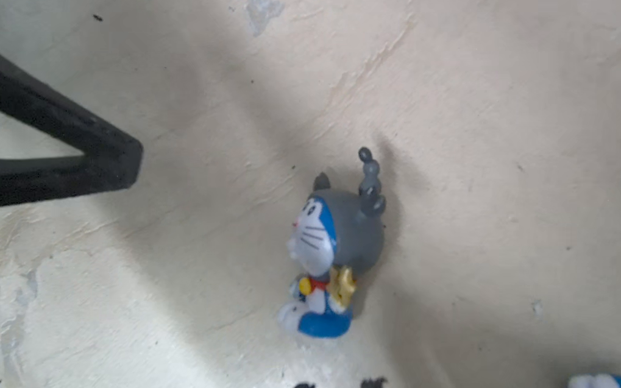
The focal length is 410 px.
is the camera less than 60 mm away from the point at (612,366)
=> nope
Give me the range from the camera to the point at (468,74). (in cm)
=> roughly 14.5 cm
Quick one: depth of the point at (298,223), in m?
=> roughly 0.132 m
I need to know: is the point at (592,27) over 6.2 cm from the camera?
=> yep
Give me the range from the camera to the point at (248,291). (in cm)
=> roughly 15.5 cm
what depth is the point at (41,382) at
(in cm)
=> roughly 17.3 cm
